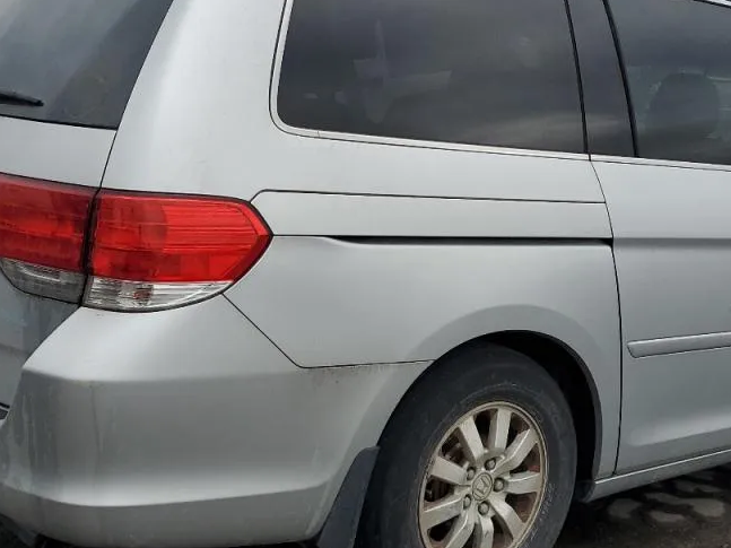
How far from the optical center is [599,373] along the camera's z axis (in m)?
3.31

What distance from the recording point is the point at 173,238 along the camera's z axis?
2550mm

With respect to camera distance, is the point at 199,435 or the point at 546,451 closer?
the point at 199,435

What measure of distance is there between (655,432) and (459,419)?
84 cm

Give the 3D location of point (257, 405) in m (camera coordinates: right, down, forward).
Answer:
(-0.24, 0.29, 2.65)

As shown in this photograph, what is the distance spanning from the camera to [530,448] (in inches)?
128

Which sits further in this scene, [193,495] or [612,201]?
[612,201]

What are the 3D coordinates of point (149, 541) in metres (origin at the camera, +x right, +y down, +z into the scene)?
(-0.48, 0.60, 2.66)

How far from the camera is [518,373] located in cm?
313

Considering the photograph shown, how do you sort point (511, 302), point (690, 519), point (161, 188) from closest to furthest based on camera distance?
point (161, 188) < point (511, 302) < point (690, 519)

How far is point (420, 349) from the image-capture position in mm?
2857

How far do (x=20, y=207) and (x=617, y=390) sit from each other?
67.3 inches

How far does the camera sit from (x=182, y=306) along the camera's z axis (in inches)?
101

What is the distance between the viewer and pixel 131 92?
268 cm

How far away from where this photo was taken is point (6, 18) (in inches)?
130

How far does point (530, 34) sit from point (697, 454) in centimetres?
145

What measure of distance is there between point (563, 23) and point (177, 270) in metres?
1.48

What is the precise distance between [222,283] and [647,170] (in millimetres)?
1487

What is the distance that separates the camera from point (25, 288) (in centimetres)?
272

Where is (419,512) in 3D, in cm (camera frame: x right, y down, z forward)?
(14, 61, 301)

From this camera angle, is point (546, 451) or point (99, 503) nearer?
point (99, 503)

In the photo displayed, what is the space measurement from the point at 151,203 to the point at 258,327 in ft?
1.15

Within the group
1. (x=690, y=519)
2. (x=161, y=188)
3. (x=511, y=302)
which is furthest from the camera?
(x=690, y=519)
